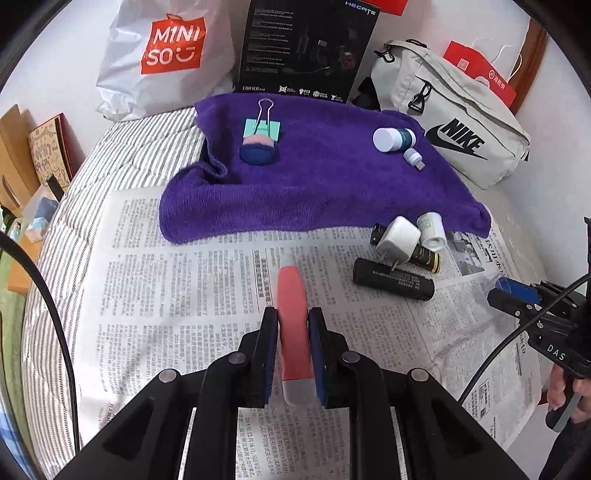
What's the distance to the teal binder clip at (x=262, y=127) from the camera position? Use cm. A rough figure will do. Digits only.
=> 24
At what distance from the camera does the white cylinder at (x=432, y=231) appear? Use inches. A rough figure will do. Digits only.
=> 8
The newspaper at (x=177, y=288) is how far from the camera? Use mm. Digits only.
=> 146
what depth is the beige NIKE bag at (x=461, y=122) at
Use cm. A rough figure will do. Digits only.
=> 27
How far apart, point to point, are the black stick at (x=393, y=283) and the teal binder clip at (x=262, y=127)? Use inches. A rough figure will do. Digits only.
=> 9
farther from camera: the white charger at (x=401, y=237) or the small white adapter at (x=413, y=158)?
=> small white adapter
